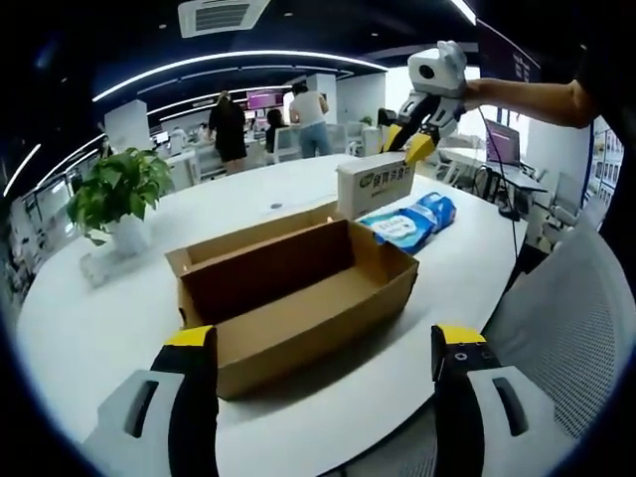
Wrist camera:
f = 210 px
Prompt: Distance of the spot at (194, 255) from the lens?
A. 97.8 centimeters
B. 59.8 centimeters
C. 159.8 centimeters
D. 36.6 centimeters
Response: D.

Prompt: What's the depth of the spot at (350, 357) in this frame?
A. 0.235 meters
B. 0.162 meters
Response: A.

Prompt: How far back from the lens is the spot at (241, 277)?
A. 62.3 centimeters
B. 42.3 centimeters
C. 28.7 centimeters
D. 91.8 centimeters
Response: C.

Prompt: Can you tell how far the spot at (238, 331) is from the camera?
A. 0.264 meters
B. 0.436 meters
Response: A.

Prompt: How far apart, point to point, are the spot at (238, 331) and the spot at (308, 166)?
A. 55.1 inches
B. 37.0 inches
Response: B.

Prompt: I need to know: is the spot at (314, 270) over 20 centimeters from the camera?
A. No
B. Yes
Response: B.

